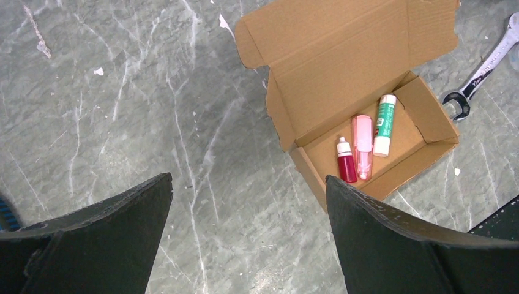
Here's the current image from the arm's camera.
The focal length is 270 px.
**Looking at this image, which object is farther from the gripper's fingertips: the red bottle or the green-and-white tube at (384,122)?**
The green-and-white tube

**Looking at this photo, which direction (right or left) should the gripper shift to line up with the pink tube at (362,146)?**
Right

**gripper goes 30 cm forward, fingertips past the pink tube at (362,146)?**
Yes

